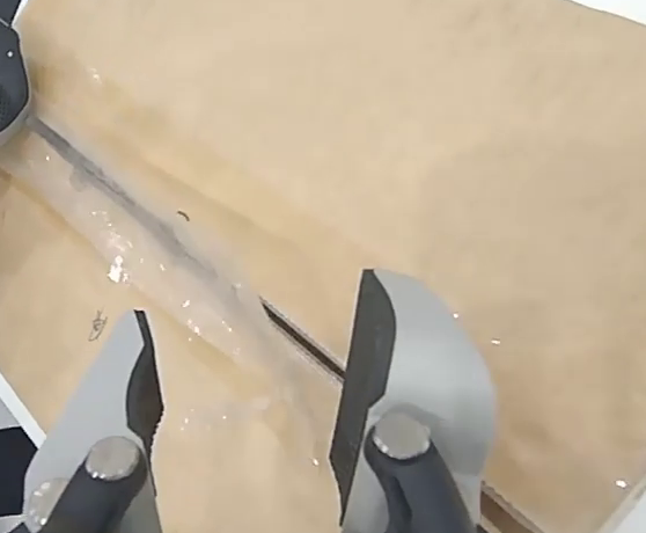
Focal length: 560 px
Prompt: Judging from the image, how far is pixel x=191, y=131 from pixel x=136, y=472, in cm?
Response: approximately 17.5 centimeters

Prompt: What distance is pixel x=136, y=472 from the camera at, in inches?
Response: approximately 2.9 inches

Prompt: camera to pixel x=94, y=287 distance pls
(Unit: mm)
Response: approximately 241 millimeters

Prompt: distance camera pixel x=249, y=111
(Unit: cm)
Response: approximately 21.7 centimeters

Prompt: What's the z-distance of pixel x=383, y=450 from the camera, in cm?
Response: approximately 7.4 centimeters

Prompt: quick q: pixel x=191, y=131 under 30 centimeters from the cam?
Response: yep

